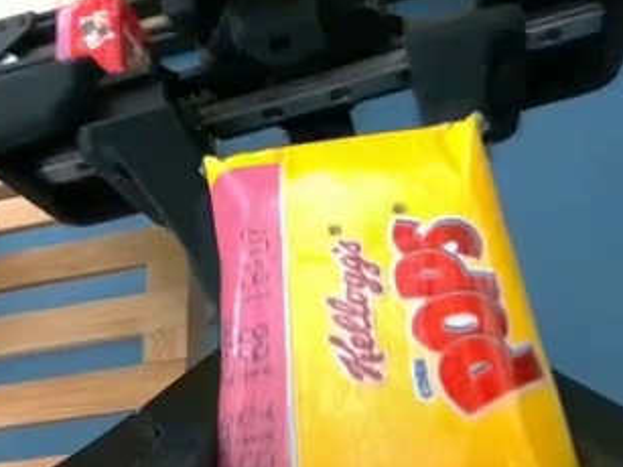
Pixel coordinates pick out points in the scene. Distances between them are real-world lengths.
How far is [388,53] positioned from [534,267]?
0.24 meters

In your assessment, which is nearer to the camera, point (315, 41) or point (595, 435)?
point (595, 435)

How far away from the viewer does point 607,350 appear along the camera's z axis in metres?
0.35

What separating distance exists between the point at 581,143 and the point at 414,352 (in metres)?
0.38

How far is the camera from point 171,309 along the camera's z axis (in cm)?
22.8

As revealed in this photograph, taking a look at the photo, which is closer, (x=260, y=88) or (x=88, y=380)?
(x=260, y=88)

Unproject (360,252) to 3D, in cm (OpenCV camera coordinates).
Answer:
(0.6, 0.2, 8.2)

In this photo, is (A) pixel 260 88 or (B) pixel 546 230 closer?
(A) pixel 260 88

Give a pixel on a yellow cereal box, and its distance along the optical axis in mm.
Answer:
(390, 376), 73 mm

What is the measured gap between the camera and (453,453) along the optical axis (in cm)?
6.7

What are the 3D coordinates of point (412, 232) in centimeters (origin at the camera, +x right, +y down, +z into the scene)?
(1.3, 0.0, 8.3)

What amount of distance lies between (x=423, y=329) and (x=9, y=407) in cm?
19.3

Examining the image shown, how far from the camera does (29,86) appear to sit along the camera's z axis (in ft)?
0.58

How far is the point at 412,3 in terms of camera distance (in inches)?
19.83

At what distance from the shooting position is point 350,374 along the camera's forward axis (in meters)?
0.07

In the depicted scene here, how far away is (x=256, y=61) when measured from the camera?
179 mm

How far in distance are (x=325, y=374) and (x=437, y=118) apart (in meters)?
0.10

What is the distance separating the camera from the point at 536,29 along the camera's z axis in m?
0.18
